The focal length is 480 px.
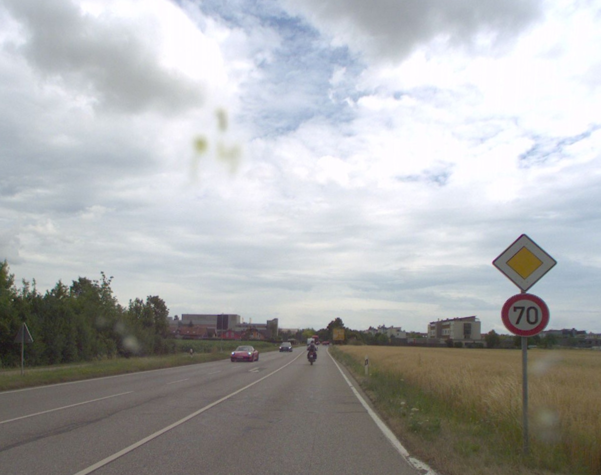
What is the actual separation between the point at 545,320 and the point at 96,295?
36312mm

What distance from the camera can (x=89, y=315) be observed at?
121 ft

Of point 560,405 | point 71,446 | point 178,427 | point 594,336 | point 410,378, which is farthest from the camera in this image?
point 410,378

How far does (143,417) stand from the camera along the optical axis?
8.84m

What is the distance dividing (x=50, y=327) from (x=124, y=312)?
1359 cm

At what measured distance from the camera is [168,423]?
26.8ft

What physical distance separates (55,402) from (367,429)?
24.5ft

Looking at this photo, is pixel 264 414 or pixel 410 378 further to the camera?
pixel 410 378

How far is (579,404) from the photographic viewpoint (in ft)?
28.0

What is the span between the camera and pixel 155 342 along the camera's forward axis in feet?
160

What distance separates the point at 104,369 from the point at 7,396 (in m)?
9.08

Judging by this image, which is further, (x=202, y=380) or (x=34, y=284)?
(x=34, y=284)

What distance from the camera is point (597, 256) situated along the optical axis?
7.34 m

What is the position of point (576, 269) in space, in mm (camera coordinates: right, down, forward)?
(3451, 485, 7059)

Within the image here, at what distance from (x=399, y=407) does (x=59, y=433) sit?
7.03 meters

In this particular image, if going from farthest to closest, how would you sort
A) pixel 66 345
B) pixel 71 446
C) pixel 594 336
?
pixel 66 345, pixel 594 336, pixel 71 446

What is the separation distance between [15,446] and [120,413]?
3.36 meters

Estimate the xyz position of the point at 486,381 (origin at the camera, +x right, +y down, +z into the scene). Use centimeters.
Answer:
(448, 357, 1257)

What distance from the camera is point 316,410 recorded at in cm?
1052

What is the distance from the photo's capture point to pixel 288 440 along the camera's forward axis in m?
7.20

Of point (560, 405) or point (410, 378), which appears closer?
point (560, 405)

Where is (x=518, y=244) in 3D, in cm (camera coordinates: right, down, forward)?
(294, 17, 756)

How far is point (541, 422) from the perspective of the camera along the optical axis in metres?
7.98
